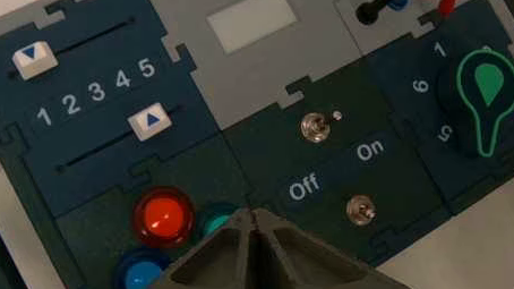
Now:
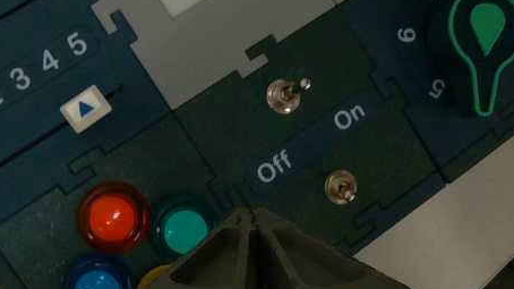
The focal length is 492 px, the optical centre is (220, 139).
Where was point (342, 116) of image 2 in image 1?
[364, 149]
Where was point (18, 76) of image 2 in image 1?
[95, 89]
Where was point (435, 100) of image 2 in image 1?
[443, 143]
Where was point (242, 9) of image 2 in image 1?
[285, 52]
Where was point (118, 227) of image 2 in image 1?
[168, 226]
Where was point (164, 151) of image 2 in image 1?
[211, 164]
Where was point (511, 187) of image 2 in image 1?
[506, 237]
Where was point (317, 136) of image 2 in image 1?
[342, 164]
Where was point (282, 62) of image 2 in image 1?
[315, 99]
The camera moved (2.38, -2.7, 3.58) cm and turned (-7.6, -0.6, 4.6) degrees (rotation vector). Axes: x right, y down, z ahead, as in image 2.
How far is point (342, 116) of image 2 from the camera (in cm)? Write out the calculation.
Same point in image 1: (364, 149)
Lens distortion: small
With the camera's turn undone = (364, 149) rotated by (7.6, 0.6, -4.6) degrees = (368, 72)
Parallax in y = 72 − 116 = -44 px
Pixels from centre = 72 − 139 = -67 px
Depth = (focal length × move down − pixels from centre × move ahead) ÷ parallax = (492 × (-2.7) − (-67) × 3.58) ÷ (-44) = (-1328.4 − (-239.86)) ÷ (-44) = -1088.54 ÷ (-44) = 24.7 cm
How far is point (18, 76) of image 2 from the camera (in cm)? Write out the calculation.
Same point in image 1: (95, 89)
Lens distortion: small
With the camera's turn undone = (95, 89) rotated by (7.6, 0.6, -4.6) degrees = (92, 32)
Parallax in x = 92 − 18 = 74 px
Pixels from centre = 92 − 220 = -128 px
Depth = (focal length × move right − pixels from centre × move ahead) ÷ parallax = (492 × 2.38 − (-128) × 3.58) ÷ 74 = (1170.96 − (-458.24)) ÷ 74 = 1629.2 ÷ 74 = 22.0 cm
